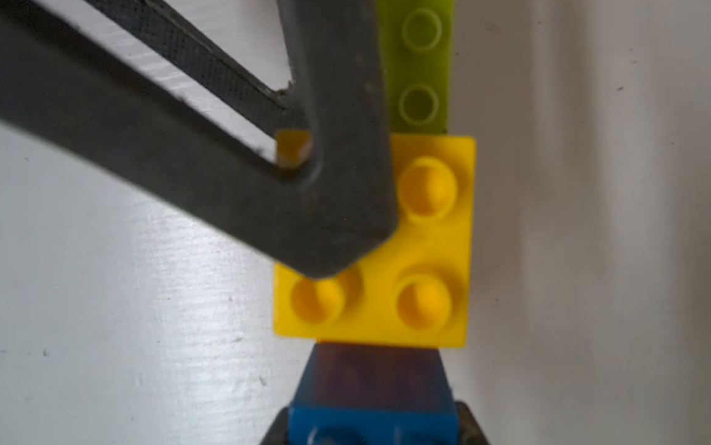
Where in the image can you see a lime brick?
(416, 27)

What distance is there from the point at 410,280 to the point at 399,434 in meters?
0.027

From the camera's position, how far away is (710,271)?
0.162 metres

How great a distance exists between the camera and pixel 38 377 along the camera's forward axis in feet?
0.588

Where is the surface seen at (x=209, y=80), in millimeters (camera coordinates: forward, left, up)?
(112, 40, 36)

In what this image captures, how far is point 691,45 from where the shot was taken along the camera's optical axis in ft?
0.498

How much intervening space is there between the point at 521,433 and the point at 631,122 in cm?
12.2

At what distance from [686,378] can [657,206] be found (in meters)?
0.065

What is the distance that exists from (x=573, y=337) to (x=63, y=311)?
20.6 cm

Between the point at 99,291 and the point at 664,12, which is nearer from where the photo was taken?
the point at 664,12

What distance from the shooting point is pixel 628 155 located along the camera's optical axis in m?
0.158

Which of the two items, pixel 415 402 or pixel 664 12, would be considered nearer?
pixel 415 402

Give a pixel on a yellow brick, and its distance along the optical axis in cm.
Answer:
(425, 242), 7.0 cm

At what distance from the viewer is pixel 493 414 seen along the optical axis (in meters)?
0.172

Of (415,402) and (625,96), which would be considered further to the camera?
(625,96)

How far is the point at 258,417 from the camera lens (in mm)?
176

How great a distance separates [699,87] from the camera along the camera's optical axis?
0.503 ft

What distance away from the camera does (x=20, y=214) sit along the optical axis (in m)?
0.171

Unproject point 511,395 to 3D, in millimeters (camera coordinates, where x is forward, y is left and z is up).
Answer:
(171, -63, -64)
